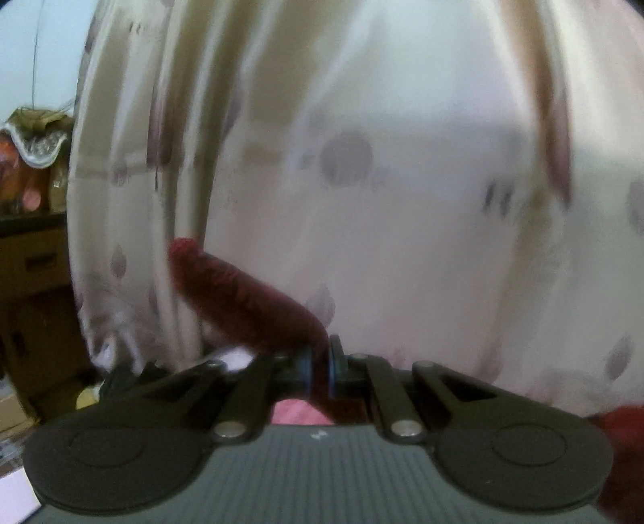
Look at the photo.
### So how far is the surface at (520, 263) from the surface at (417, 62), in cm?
Best guess: 29.1cm.

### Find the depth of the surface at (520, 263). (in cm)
It's about 31.9cm away.

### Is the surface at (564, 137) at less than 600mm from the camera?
yes

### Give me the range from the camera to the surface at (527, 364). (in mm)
Somewhere near 338mm.

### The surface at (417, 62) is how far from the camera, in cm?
Close to 31.2cm.

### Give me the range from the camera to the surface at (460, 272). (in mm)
Looks like 355mm.

